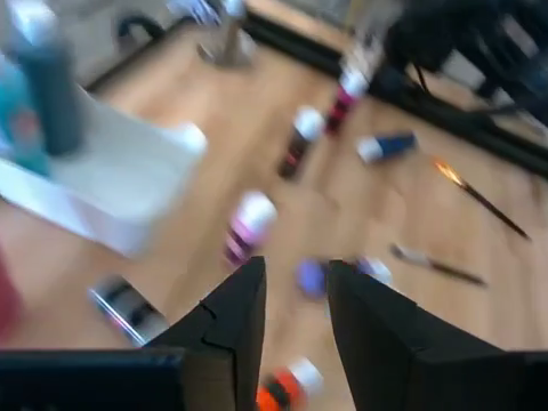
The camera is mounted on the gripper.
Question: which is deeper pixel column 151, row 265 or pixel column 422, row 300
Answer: Pixel column 422, row 300.

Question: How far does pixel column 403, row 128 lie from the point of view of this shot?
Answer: 648 mm.

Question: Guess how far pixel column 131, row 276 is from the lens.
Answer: 363 mm.

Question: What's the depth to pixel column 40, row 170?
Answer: 361 mm.

